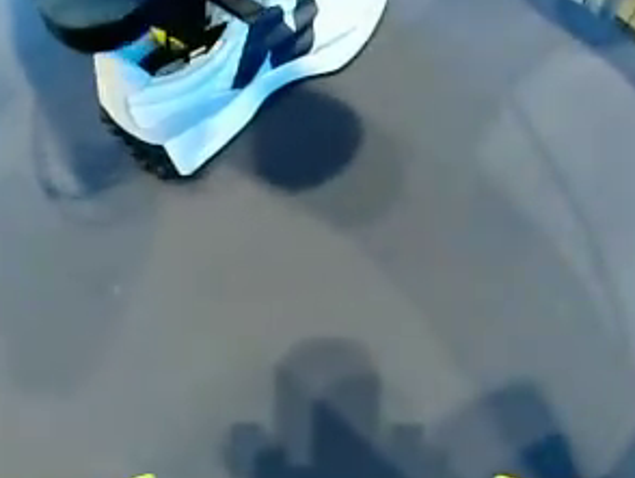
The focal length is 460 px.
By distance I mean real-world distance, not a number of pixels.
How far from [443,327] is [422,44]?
25.8cm

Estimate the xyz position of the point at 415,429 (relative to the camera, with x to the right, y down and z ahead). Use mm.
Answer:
(64, 122, 273)

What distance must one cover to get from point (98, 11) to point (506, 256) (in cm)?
29.7

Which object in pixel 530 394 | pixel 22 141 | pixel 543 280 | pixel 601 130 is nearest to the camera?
pixel 530 394

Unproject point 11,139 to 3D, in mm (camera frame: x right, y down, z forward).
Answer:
(-318, -117, 397)

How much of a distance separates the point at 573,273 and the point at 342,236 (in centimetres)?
17.6

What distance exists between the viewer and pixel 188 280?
32.2cm

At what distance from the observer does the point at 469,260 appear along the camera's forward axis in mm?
312

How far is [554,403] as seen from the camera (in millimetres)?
271

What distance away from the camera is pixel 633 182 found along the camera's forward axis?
1.073 feet

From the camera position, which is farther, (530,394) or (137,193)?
(137,193)

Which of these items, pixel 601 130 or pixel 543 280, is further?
pixel 601 130

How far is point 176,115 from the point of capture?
305 mm

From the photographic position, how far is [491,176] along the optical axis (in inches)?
13.19

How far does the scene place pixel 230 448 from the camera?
10.90 inches

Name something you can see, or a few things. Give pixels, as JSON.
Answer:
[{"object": "shoe", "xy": [253, 29]}]

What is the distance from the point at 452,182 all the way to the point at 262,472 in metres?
0.25

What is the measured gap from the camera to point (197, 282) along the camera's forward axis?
0.32 metres
